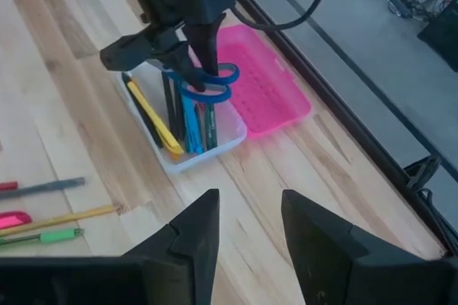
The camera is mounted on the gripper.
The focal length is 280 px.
Input: If the end effector should aim straight at the pink highlighter, what in-plane move is needed? No need to be exact. Write numbers in words.
Output: Ten inches to the left, then five inches down.
Input: Is the yellow marker at 171,144 less than 20 inches from the gripper's fingertips? Yes or no?
Output: Yes.
Input: The pink highlighter: still ahead of the fingertips after they advance 4 inches in the direction they face? Yes or no?
Output: Yes.
